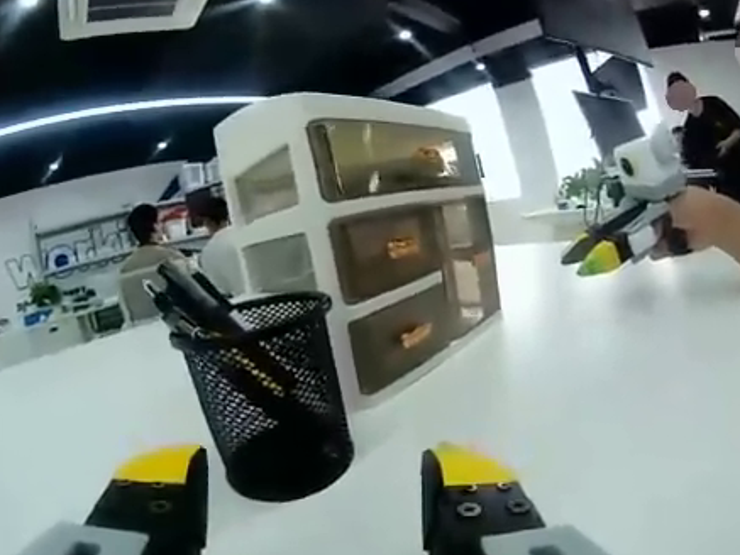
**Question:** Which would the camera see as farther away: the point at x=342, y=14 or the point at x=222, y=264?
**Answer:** The point at x=342, y=14

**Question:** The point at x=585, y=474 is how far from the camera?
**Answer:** 0.13 meters

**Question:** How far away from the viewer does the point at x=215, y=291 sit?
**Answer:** 0.20 meters

